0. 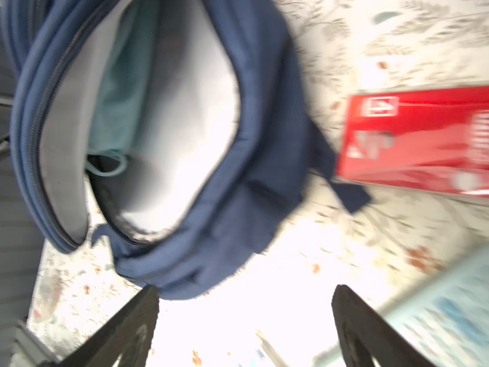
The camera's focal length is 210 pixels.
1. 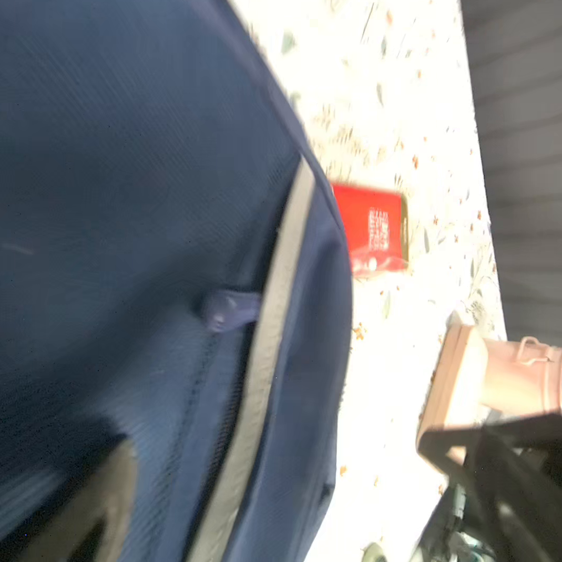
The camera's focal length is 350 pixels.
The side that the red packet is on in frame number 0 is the right.
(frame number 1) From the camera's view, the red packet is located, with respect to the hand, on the right.
